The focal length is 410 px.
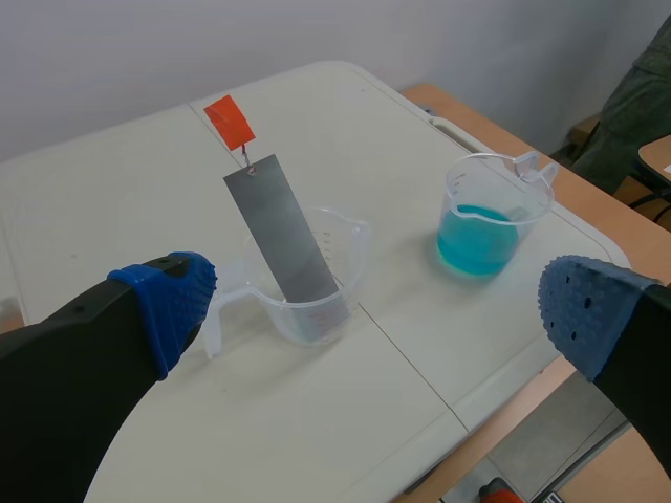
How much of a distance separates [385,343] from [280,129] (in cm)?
33.9

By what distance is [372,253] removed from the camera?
42.2 centimetres

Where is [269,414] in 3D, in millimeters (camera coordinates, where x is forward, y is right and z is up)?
(319, -54, -120)

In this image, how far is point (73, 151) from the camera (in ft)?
1.69

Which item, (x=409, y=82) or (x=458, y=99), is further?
(x=458, y=99)

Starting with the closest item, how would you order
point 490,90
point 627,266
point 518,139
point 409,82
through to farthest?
point 627,266, point 518,139, point 409,82, point 490,90

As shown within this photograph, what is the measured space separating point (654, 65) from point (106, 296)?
1206mm

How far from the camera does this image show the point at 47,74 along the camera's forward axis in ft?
1.91

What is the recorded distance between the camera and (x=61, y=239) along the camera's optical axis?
1.395 ft

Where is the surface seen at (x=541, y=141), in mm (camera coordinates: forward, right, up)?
(1650, 815, 476)

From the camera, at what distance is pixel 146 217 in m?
0.45

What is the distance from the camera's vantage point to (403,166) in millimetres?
510

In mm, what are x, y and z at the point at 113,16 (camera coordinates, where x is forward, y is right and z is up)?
(585, -324, 351)

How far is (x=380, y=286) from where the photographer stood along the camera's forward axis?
39.5 centimetres

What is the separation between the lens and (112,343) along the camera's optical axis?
0.08m

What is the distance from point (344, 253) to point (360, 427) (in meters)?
0.14

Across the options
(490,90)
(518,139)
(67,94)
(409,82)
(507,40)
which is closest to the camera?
(67,94)

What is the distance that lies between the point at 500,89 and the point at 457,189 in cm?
102.5

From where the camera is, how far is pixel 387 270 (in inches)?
16.05

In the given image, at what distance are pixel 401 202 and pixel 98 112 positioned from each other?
20.58 inches

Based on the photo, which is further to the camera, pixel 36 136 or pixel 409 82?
pixel 409 82

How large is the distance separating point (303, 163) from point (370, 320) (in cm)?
23.3

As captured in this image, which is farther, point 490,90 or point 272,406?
point 490,90
